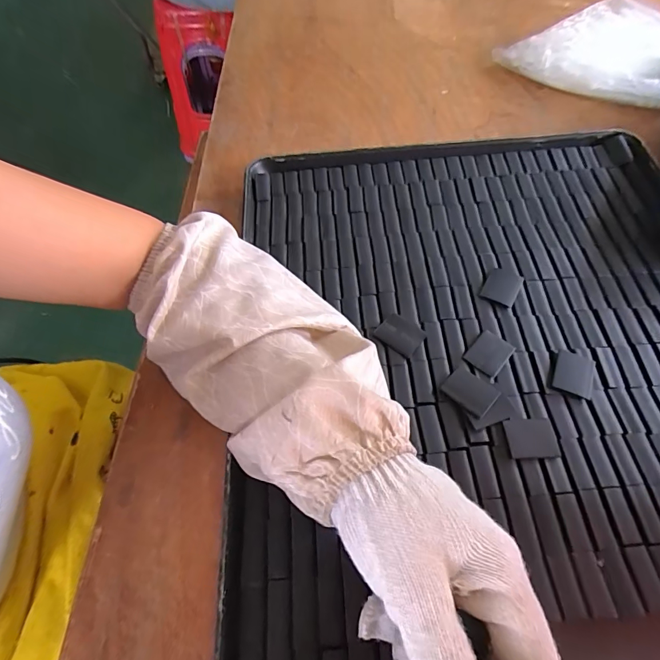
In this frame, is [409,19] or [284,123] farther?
[409,19]

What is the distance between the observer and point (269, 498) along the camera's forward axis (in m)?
0.268

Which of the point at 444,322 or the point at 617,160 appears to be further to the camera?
the point at 617,160

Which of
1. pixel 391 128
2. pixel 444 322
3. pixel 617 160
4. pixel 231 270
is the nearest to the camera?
pixel 231 270

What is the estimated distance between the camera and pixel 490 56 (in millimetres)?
531

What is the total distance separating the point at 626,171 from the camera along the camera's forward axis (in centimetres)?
40.0

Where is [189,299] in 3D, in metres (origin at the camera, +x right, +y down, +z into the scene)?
(-0.091, -0.019, 0.271)

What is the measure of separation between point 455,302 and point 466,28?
1.555 feet

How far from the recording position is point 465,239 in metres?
0.372

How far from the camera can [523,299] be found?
33.2cm

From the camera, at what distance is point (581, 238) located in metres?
0.367

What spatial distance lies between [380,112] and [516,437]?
0.429 m

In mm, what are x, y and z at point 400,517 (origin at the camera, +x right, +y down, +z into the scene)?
(30, 81, 181)

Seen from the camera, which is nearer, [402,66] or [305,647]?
[305,647]

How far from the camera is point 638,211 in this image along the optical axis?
14.70 inches

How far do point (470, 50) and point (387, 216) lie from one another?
0.338 meters

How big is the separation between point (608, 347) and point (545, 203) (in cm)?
15.3

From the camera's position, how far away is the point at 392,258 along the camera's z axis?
0.360 m

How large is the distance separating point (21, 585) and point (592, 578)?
40.9 cm

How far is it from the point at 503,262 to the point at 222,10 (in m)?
1.295

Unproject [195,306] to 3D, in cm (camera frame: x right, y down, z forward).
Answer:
(-8.5, -1.5, 26.6)

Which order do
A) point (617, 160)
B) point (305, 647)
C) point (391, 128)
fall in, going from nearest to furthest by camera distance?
1. point (305, 647)
2. point (617, 160)
3. point (391, 128)

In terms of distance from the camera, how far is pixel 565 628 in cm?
23.2
